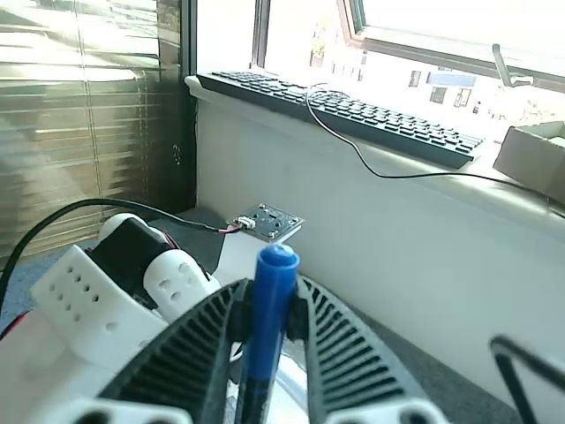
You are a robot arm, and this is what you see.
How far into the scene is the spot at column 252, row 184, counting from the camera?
approximately 724 millimeters
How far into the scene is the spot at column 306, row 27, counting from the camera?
approximately 962 millimeters
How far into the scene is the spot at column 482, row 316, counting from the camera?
approximately 501 millimeters
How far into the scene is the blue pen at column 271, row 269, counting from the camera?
approximately 114 millimeters
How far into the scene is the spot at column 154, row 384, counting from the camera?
approximately 82 millimeters
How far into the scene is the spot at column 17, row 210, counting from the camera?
approximately 644 millimeters
